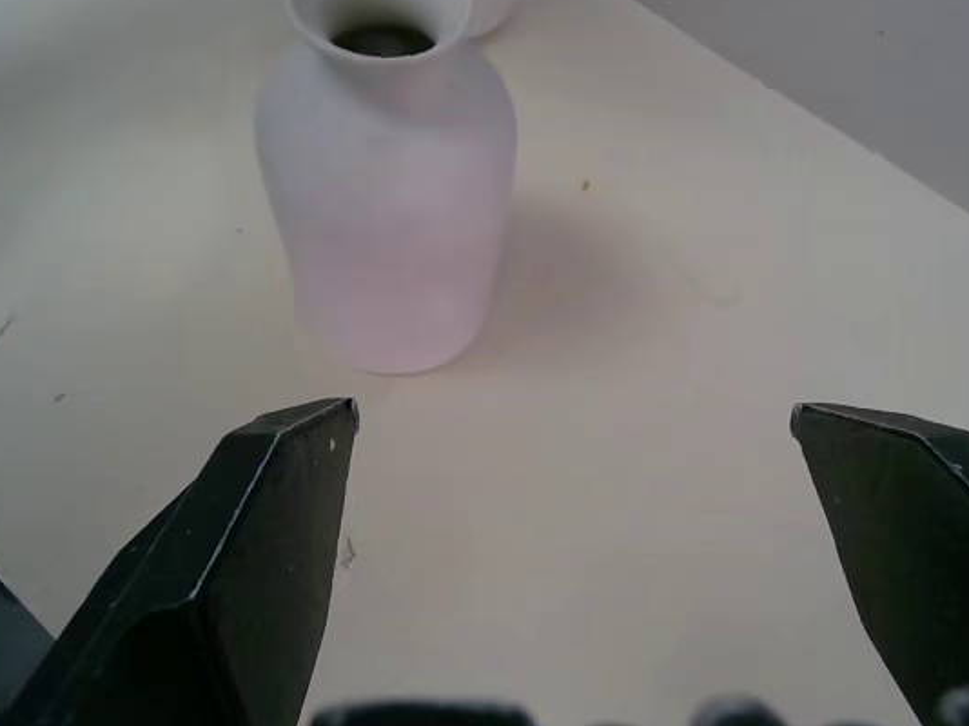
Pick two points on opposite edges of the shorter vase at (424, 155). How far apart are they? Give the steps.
Actual size ≈ 7.6 cm
Opposite edges: (258, 155), (516, 155)
Size in the image = 516 − 258 = 258 px
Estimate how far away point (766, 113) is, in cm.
40.7
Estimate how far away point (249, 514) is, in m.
0.067
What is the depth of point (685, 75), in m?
0.411
